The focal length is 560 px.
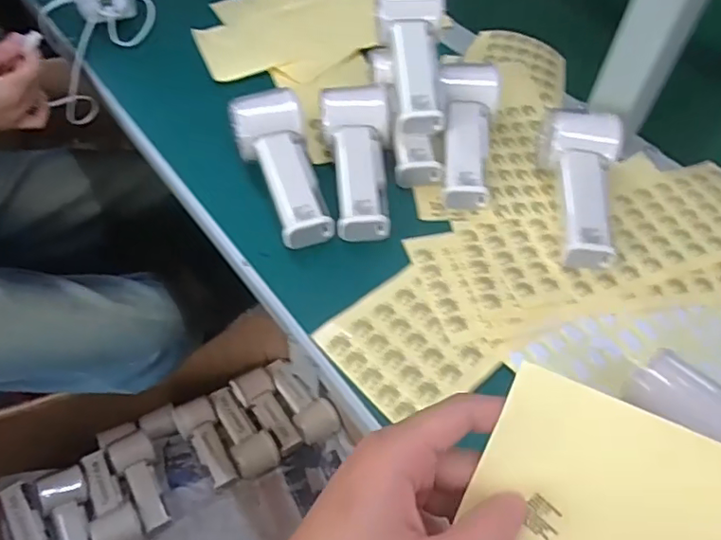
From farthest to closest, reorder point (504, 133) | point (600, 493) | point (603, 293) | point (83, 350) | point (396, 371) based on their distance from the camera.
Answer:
point (83, 350) > point (504, 133) > point (603, 293) > point (396, 371) > point (600, 493)

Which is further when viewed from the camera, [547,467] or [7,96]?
[7,96]

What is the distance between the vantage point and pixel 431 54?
501 mm

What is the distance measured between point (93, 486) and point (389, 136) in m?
0.672

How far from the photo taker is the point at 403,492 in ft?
0.687

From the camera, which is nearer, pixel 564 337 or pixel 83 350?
pixel 564 337

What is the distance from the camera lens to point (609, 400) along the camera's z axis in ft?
0.751

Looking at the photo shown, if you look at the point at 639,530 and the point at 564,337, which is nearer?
the point at 639,530

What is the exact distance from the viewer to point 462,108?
509 mm

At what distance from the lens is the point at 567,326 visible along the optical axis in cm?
41.7

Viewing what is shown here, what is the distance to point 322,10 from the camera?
27.36 inches

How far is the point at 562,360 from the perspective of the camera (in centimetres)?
39.4

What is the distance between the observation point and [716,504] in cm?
21.1

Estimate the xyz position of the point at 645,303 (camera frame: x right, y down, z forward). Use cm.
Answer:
(22.0, 2.6, 43.0)

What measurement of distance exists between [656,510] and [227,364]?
935 millimetres

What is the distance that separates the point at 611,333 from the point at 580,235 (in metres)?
0.078

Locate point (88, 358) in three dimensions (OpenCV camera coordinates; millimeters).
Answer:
(-320, 104, 654)

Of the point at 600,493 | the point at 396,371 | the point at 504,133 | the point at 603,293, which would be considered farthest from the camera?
the point at 504,133

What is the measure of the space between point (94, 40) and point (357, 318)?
466mm

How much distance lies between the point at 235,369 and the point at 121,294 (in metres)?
0.434

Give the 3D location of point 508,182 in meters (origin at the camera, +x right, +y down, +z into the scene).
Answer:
(0.134, -0.079, 0.506)

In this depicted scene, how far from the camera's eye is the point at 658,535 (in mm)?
217

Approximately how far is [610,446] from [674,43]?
0.384 metres
